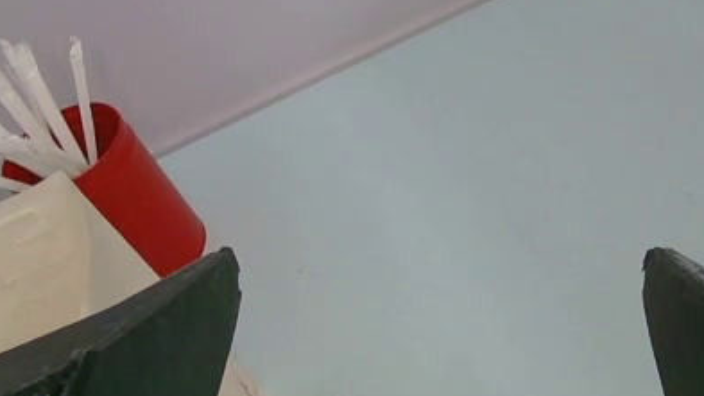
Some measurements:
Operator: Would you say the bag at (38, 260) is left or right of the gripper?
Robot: left
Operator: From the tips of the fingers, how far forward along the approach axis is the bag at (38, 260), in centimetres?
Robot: 12.6 cm
